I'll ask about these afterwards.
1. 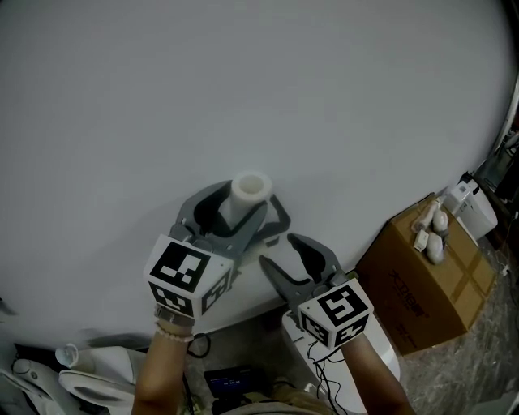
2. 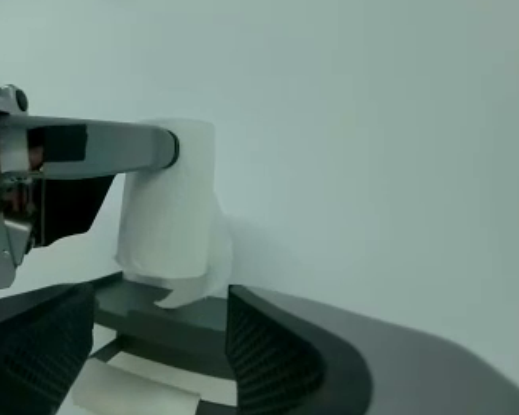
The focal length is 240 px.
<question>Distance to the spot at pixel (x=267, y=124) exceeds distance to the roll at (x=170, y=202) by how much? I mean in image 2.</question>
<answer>10.1 centimeters.</answer>
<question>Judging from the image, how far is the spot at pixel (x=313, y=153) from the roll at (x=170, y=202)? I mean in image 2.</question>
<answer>15.8 centimeters.</answer>
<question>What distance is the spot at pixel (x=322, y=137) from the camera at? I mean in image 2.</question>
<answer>25.0 centimeters.</answer>
